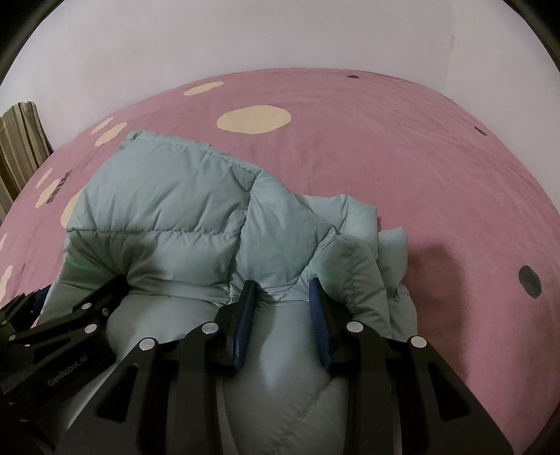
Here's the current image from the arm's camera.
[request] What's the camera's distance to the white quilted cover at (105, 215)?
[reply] White quilted cover not visible
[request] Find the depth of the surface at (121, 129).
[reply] 34.0 cm
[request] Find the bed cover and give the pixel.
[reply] (385, 139)
